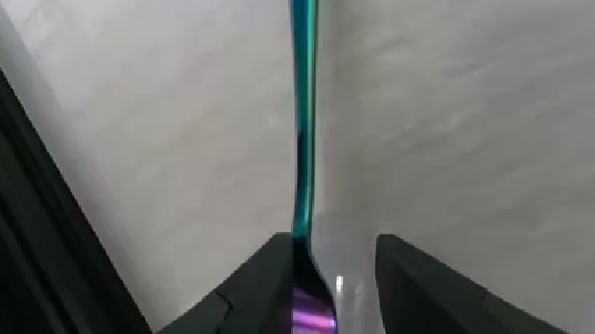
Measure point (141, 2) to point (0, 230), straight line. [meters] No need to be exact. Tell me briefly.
I get 0.10 m.
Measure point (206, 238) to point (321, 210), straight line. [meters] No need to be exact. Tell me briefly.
I get 0.04 m.
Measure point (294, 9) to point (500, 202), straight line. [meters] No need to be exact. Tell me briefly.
I get 0.07 m.
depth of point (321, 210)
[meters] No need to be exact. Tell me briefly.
Its depth is about 0.12 m.
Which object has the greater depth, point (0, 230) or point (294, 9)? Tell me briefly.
Looks like point (0, 230).
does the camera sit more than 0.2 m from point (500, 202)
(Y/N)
N
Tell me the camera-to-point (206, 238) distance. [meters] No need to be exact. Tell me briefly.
Roughly 0.14 m.
